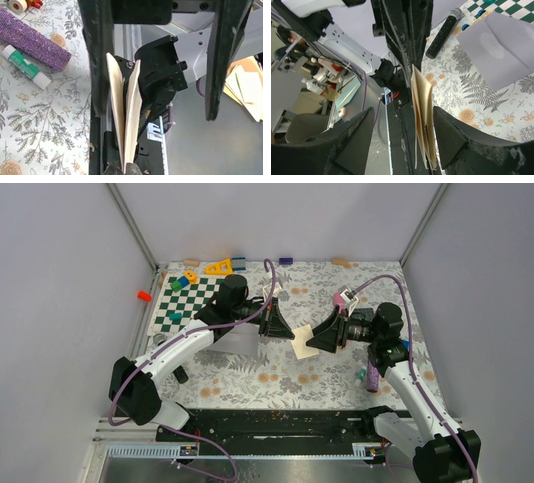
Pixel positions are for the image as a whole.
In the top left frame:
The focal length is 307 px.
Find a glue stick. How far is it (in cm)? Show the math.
Pixel: (26, 66)
Opposite edges: (5, 48), (47, 85)
Span in pixels = sqrt((47 - 5)^2 + (85 - 48)^2) = 56 px
Physical span ≈ 8.1 cm
Depth = focal length * physical span / span in pixels = 307 * 8.1 / 56 = 44.4 cm
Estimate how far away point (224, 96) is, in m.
0.79
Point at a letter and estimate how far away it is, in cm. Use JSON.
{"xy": [124, 117], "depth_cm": 14.3}
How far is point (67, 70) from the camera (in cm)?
52.9
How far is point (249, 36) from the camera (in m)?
0.42
